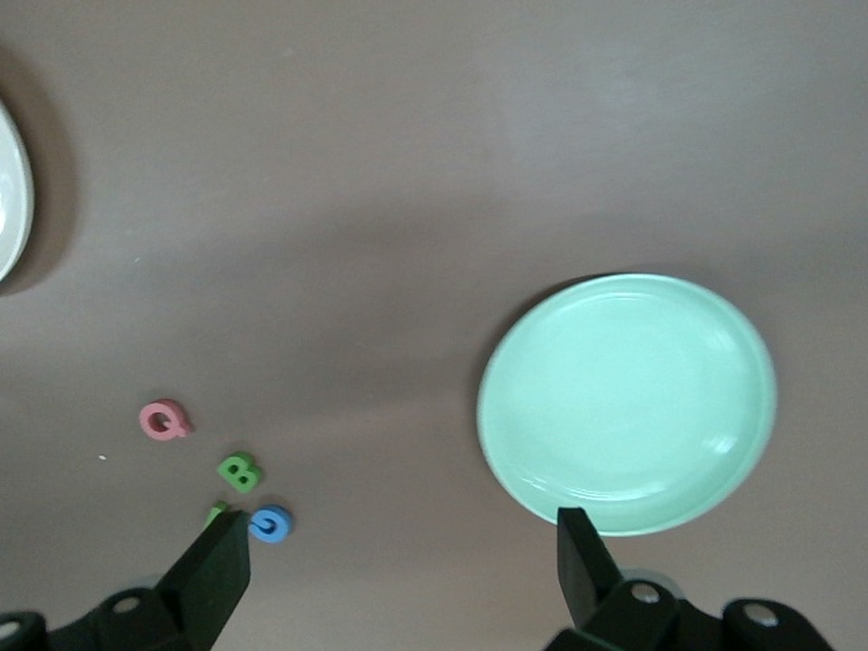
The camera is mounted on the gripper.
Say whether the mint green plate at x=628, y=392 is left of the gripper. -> no
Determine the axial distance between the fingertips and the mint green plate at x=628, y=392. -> roughly 21.6 cm
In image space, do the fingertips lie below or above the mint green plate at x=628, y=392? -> below
